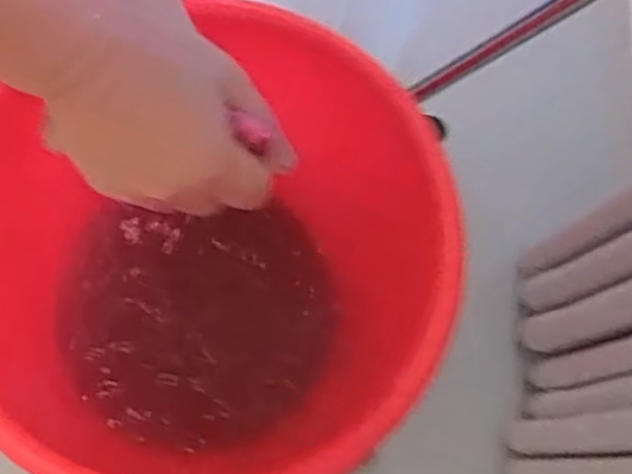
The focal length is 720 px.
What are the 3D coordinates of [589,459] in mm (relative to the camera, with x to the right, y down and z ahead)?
(219, 182, 628)

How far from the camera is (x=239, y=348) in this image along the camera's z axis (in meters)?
0.68

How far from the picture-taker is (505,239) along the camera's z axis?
0.84 metres

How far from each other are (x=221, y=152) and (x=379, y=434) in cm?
21.5

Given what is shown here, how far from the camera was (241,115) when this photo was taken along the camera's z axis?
338mm

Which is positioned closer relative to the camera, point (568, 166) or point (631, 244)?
point (631, 244)

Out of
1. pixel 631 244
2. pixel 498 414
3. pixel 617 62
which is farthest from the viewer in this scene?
pixel 617 62

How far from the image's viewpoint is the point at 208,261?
0.70 meters

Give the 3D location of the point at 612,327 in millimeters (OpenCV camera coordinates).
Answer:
(234, 73, 626)

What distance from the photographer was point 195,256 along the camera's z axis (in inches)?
27.76

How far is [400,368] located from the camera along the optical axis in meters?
0.47

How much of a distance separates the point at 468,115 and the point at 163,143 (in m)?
0.75

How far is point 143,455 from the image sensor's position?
64.7cm

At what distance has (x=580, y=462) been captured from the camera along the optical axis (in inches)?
25.29

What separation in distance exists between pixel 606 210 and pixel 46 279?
1.638 feet

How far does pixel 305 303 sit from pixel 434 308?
23.9 centimetres

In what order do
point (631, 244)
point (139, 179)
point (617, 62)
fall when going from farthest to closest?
point (617, 62)
point (631, 244)
point (139, 179)

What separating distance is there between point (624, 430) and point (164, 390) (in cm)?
38.2

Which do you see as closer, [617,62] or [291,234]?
[291,234]

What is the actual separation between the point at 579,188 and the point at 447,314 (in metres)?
0.38

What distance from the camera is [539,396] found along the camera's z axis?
73.3cm

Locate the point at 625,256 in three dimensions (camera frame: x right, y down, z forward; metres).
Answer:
(0.243, 0.016, 0.623)

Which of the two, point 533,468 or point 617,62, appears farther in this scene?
point 617,62
